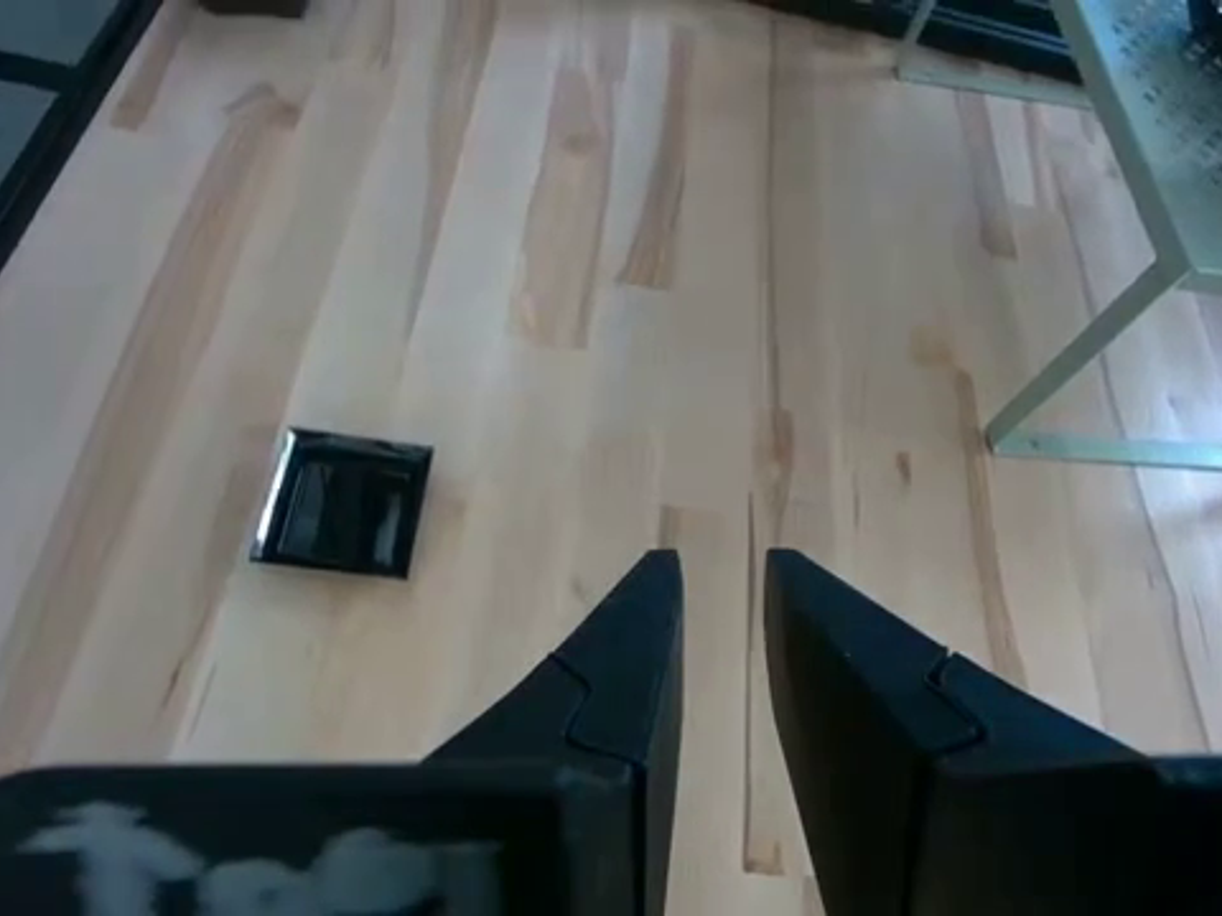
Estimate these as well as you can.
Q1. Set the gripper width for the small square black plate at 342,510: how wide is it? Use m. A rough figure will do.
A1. approximately 0.06 m

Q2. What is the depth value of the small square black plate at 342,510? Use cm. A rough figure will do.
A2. approximately 35 cm

